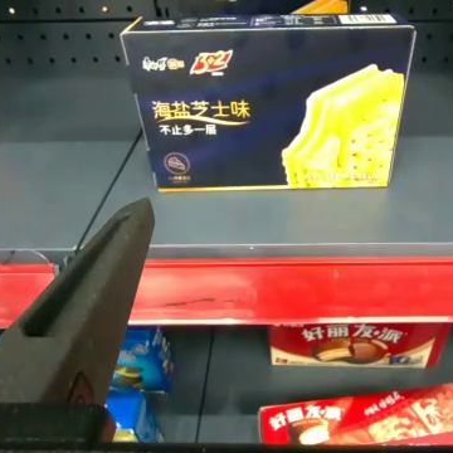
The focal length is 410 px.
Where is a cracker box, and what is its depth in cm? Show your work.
Position in the image: (360, 344)
Opposite edges: (271, 345), (443, 345)
Apparent size = 443 - 271 = 172 px
Real size ~ 25.4 cm
Distance = focal length * real size / apparent size = 410 * 25.4 / 172 = 60.5 cm
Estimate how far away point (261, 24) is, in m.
0.250
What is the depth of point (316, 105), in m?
0.263
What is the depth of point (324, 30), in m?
0.245
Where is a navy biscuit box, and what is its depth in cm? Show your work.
Position in the image: (268, 92)
Opposite edges: (137, 104), (403, 99)
Apparent size = sqrt((403 - 137)**2 + (104 - 99)**2) = 266 px
Real size ~ 17.0 cm
Distance = focal length * real size / apparent size = 410 * 17.0 / 266 = 26.2 cm
